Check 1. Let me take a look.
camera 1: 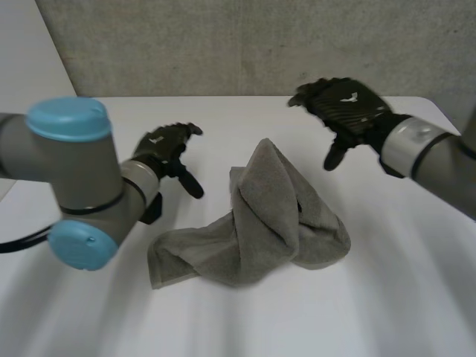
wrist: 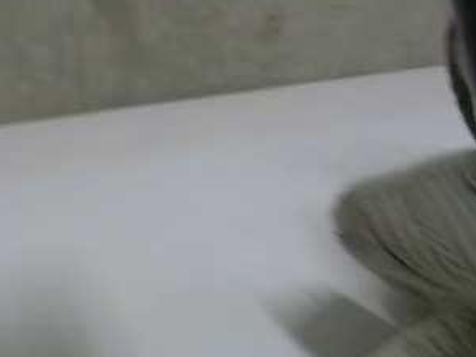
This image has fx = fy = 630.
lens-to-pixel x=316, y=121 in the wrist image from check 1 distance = 622mm
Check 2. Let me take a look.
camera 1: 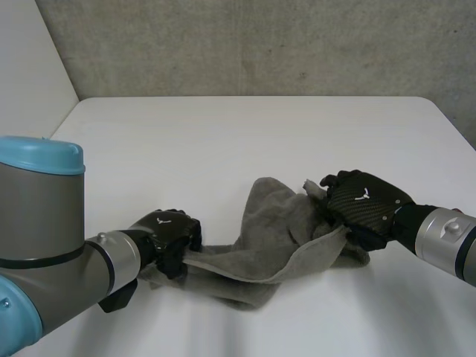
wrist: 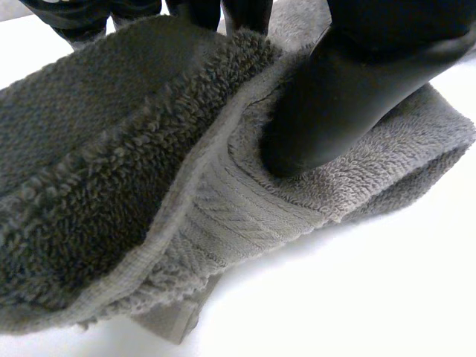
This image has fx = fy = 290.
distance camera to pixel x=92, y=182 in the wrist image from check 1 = 479mm
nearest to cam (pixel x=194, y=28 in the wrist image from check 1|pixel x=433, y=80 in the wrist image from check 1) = Pixel x=194, y=28 in the wrist image from check 1
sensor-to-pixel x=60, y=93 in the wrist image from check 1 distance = 625mm
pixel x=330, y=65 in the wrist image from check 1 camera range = 753mm
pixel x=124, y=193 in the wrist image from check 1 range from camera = 461mm
